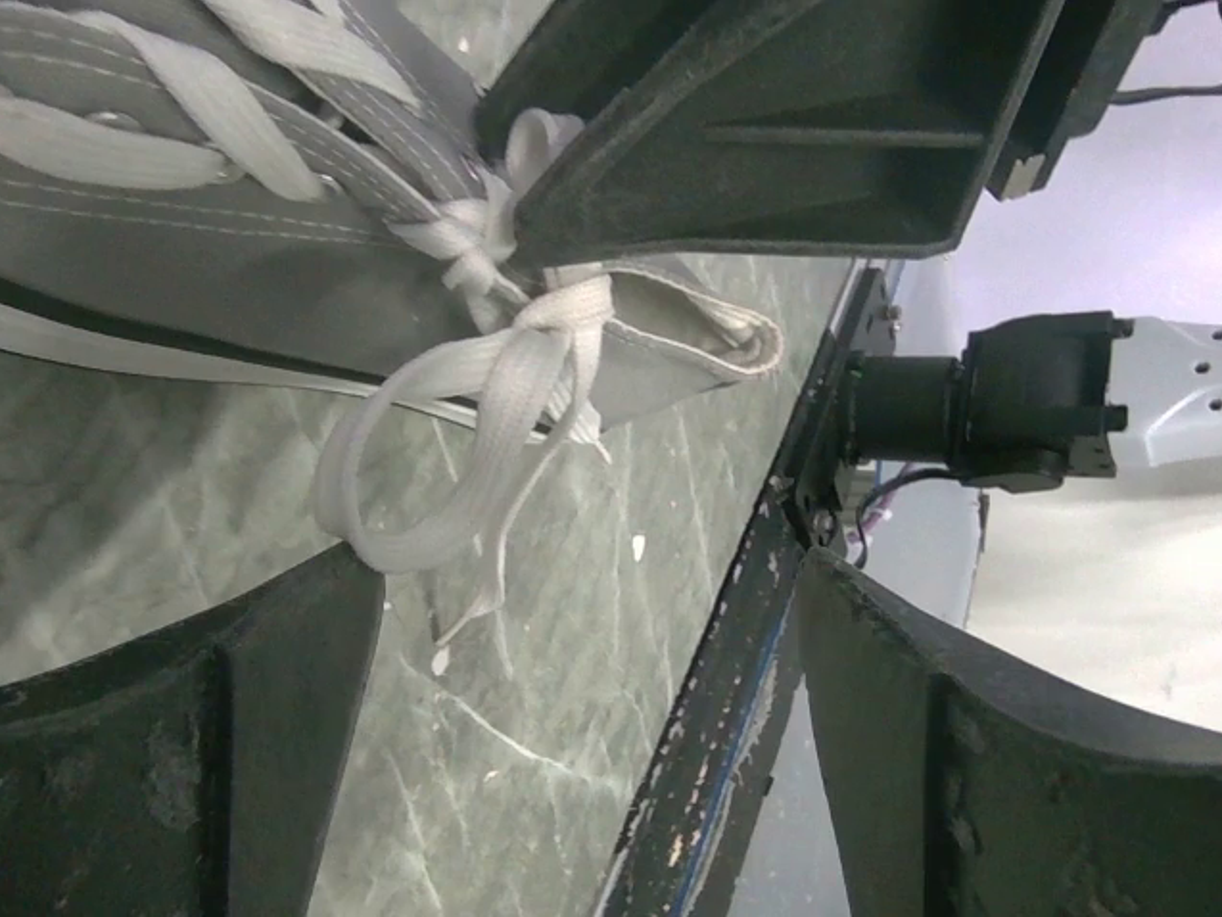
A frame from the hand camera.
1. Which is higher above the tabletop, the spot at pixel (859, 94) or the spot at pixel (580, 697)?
It's the spot at pixel (859, 94).
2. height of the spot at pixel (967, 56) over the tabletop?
It's 138 millimeters up.
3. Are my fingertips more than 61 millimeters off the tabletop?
yes
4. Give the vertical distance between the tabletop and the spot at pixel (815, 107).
It's 117 millimeters up.
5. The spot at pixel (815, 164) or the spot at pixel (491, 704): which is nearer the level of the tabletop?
It's the spot at pixel (491, 704).
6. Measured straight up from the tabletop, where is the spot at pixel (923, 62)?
It's 132 millimeters up.
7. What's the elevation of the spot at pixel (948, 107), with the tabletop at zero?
Its height is 135 millimeters.
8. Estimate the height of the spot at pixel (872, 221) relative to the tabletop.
Its height is 120 millimeters.
